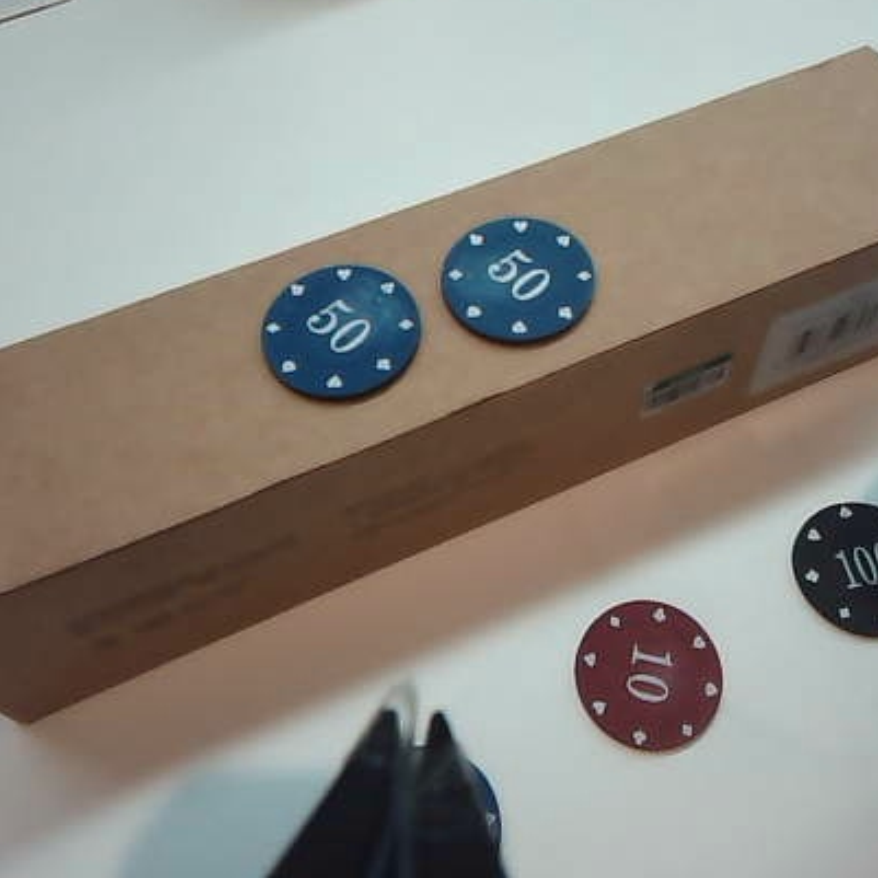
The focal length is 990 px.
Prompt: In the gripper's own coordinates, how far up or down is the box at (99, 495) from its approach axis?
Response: 2 in down

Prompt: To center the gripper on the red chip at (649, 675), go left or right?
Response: right

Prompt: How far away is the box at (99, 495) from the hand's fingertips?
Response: 6 in

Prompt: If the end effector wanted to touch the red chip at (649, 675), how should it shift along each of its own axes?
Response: 2 in to the right; 5 in down; 5 in forward

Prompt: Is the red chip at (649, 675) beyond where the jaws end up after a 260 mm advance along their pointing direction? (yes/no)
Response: no

